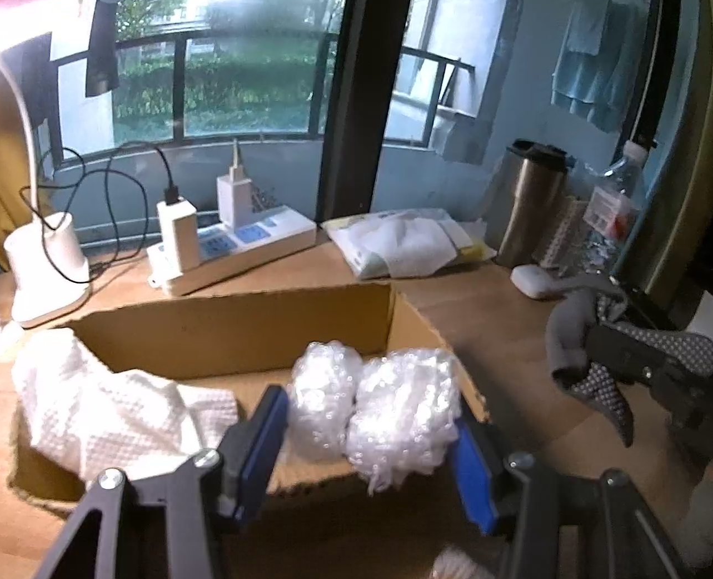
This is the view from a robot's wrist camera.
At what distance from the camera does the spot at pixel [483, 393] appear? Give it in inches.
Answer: 10.4 inches
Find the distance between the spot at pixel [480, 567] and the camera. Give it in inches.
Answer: 5.1 inches
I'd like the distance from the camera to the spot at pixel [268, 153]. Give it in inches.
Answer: 19.3 inches
